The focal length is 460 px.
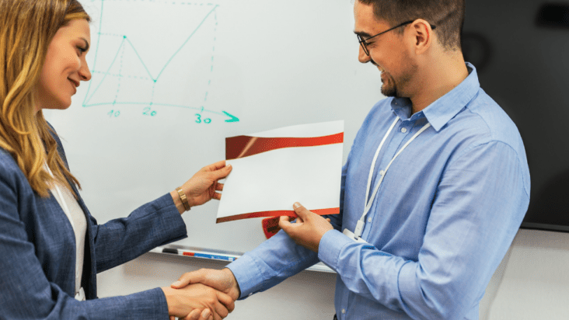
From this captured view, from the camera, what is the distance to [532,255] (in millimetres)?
1327

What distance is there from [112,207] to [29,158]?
2.11ft

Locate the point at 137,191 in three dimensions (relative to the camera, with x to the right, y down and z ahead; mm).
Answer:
(-478, 101, 1520)

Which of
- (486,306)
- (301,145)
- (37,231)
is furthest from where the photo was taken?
(486,306)

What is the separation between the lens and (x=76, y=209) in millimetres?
1066

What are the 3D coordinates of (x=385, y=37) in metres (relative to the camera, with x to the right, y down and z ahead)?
(0.23, -0.28, 1.01)

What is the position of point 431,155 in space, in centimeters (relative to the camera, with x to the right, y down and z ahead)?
(31, -1, 95)

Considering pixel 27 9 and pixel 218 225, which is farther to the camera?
pixel 218 225

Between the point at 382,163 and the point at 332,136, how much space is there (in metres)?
0.14

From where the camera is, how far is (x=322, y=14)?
1.34 meters

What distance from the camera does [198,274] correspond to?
1.19 m

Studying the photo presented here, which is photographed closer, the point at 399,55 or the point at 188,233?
the point at 399,55

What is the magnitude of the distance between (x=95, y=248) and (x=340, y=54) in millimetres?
860

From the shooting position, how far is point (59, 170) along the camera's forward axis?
3.52ft

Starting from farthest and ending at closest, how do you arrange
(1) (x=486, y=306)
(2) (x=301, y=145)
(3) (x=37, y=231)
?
1. (1) (x=486, y=306)
2. (2) (x=301, y=145)
3. (3) (x=37, y=231)

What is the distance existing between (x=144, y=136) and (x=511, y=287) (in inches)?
47.9

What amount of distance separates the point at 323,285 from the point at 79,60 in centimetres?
94

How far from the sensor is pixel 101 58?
4.92 ft

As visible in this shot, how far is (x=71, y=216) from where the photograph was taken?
40.9 inches

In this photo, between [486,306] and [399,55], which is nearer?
[399,55]

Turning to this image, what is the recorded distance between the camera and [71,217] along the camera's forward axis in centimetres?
104

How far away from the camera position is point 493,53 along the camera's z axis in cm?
122

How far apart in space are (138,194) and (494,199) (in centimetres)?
110
